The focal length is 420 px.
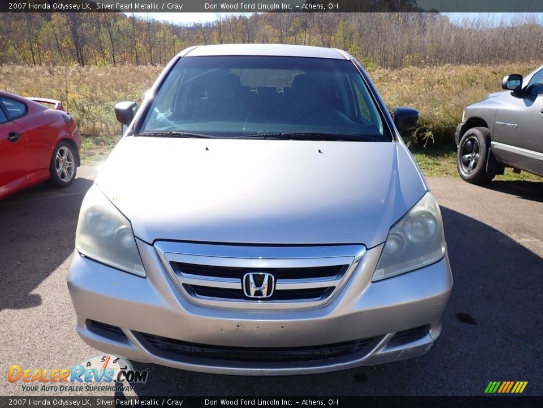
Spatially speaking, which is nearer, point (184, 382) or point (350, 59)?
point (184, 382)

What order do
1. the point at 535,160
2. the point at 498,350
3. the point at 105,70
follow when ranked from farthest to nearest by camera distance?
the point at 105,70, the point at 535,160, the point at 498,350

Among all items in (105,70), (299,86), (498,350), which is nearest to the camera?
(498,350)

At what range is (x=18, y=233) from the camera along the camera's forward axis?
428 centimetres

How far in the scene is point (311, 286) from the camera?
176 centimetres

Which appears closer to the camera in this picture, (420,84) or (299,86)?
(299,86)

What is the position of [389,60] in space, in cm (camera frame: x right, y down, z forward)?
(755, -918, 2706)

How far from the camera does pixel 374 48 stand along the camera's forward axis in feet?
91.4

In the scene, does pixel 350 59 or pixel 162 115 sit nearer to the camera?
pixel 162 115

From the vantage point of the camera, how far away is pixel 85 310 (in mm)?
1906

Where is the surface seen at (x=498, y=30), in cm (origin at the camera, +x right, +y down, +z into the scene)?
(1367, -1043, 2544)

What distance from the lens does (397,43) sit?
1063 inches

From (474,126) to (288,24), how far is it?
2962 centimetres

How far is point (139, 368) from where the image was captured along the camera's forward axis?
236 centimetres

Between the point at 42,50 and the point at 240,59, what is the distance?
38643 millimetres

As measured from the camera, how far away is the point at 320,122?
9.55 feet

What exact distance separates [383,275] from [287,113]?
1.50 meters

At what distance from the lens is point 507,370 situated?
2.40m

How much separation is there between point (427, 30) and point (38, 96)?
24.0 meters

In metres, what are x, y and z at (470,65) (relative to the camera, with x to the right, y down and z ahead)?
(10.91, -7.57, 23.12)

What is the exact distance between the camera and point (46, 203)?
5148 mm

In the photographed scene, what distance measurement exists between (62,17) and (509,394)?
3982 cm

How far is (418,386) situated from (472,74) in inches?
539
